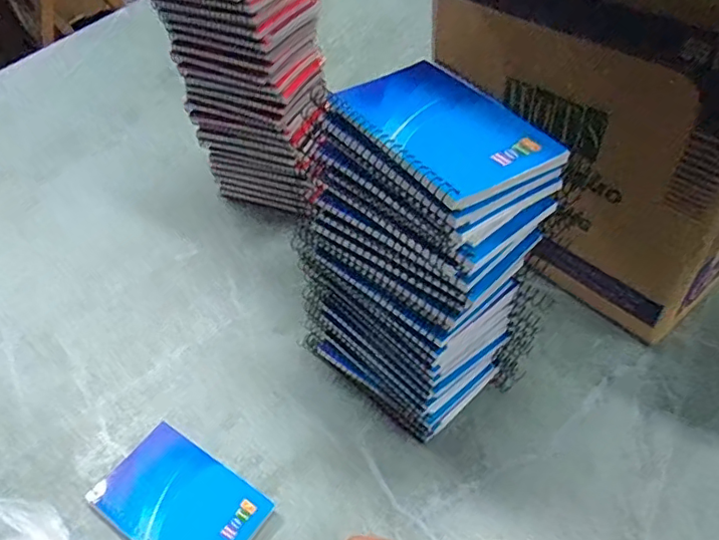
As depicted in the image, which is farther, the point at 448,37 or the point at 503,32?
the point at 448,37

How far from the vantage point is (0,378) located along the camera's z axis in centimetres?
55.4

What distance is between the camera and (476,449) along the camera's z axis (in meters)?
0.476

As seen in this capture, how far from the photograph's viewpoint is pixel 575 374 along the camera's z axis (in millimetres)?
522

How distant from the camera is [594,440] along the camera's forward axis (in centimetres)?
48.1

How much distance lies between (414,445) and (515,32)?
1.148 ft

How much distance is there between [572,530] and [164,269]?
479 millimetres

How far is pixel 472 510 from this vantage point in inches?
17.57

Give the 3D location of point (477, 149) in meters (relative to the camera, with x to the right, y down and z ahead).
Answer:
(0.066, -0.067, 0.321)

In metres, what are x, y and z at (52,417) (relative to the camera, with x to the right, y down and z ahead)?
(-0.280, 0.134, 0.525)

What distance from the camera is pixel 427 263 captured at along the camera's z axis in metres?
0.354

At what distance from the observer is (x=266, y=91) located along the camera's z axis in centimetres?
57.1

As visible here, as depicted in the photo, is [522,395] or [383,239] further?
[522,395]

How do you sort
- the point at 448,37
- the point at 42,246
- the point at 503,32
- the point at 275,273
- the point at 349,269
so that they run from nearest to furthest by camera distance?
the point at 349,269 < the point at 503,32 < the point at 448,37 < the point at 275,273 < the point at 42,246

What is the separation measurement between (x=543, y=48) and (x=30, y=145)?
73.0 centimetres

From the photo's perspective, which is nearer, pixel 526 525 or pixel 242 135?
pixel 526 525

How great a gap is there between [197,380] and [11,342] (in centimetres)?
20.5

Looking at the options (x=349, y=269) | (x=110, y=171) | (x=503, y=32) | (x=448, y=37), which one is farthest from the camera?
(x=110, y=171)

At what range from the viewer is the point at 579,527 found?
1.437 feet

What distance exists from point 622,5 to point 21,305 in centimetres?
62.5

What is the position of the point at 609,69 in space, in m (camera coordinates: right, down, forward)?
(0.185, -0.148, 0.426)

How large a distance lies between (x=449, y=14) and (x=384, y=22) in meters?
0.622

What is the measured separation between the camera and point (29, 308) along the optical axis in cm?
61.6
